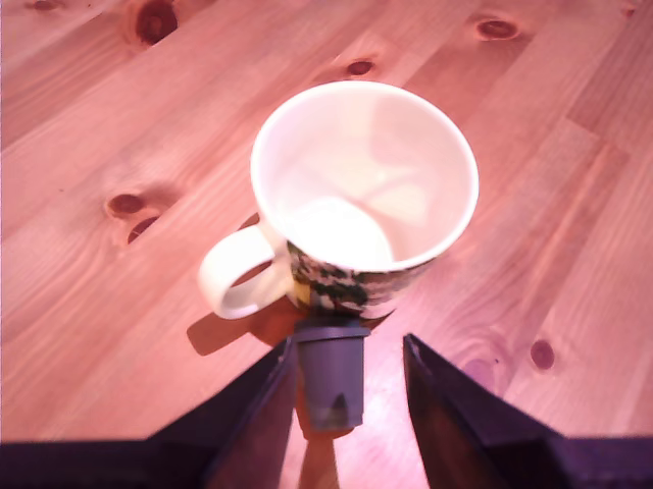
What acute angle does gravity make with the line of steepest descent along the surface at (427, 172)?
6°.

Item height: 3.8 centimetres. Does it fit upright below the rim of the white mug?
Yes.

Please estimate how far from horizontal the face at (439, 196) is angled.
84°.

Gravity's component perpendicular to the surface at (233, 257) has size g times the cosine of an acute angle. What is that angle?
12°.

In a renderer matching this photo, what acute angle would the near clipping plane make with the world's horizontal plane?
28°.

